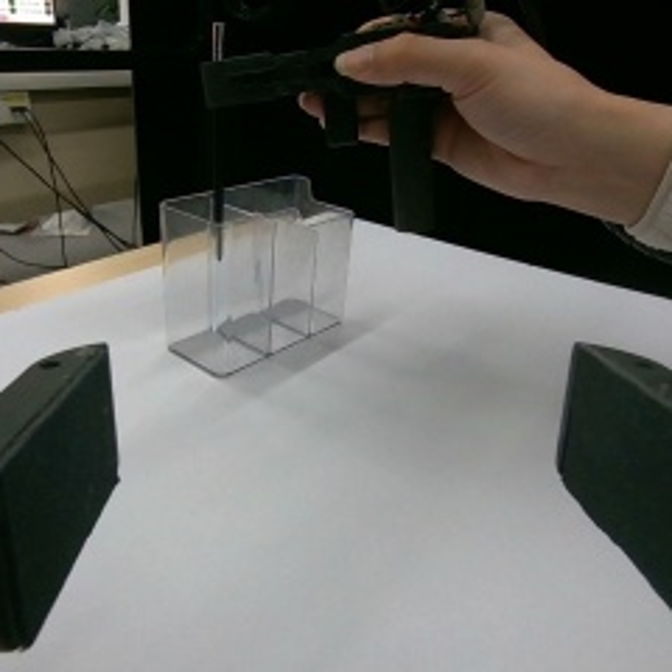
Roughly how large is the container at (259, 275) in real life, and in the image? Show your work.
True size ≈ 12.6 cm
Edge pixels: (259, 183), (259, 359)
Apparent size = 359 − 183 = 176 px
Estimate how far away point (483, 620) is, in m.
0.239
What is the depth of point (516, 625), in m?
0.238
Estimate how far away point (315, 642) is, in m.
0.226
